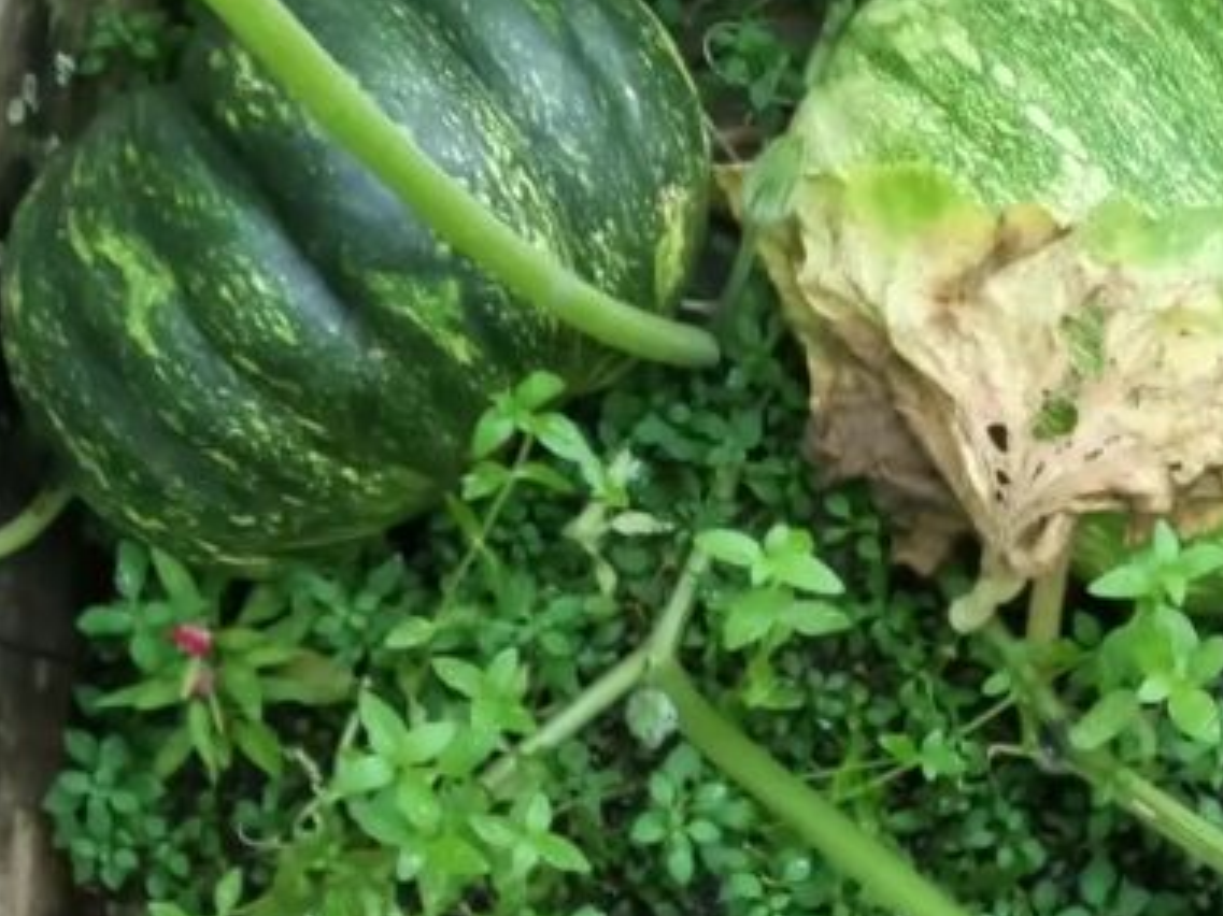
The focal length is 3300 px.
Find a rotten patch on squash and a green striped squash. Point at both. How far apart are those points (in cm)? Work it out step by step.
Rotten patch on squash: pixel (1021, 369), depth: about 101.1 cm
Green striped squash: pixel (314, 266), depth: about 104.7 cm
Offset in the image plane: about 22.4 cm
Depth offset = 104.7 - 101.1 = 3.6 cm
Total distance = sqrt(offset in the image plane^2 + depth offset^2) = sqrt(22.4^2 + 3.6^2) = 22.7 cm
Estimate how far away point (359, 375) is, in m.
1.045
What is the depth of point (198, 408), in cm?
104.4
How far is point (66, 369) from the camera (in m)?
1.058
